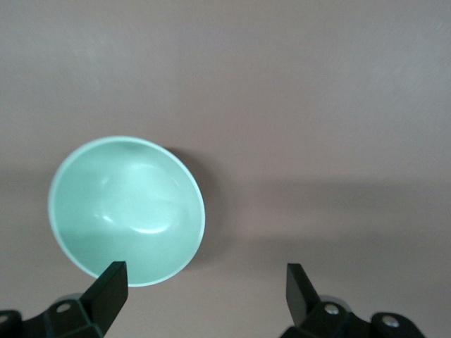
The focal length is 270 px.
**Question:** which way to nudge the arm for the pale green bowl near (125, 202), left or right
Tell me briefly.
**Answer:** Left, no doubt.

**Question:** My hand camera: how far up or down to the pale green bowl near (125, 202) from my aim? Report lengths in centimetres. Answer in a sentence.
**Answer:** Shift 1.2cm up to line up.

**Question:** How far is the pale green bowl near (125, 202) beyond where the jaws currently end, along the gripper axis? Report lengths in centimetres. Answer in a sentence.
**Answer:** That'd be 12.4cm.

